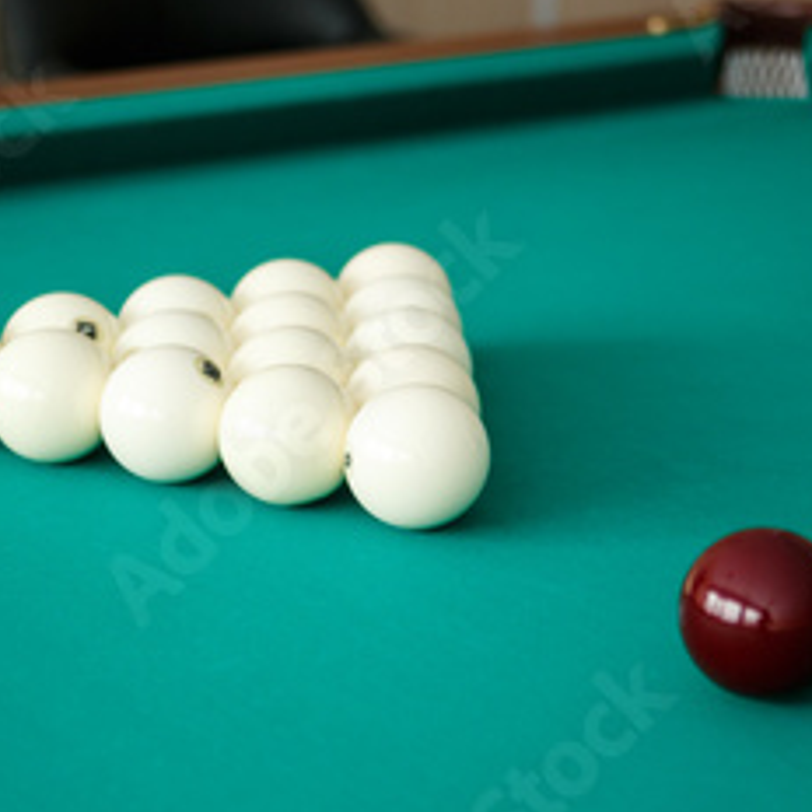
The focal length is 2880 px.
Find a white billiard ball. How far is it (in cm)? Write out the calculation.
Location: (418, 456)
Opposite edges: (348, 446), (488, 467)
Span in the image = sqrt((488 - 348)^2 + (467 - 446)^2) = 142 px
Real span: about 6.7 cm
Distance from the camera = focal length * real span / span in the image = 2880 * 6.7 / 142 = 135.9 cm
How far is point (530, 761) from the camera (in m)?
1.156
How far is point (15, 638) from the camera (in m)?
1.263
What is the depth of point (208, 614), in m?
1.275
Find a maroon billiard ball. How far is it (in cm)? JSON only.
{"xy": [764, 614], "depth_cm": 118.9}
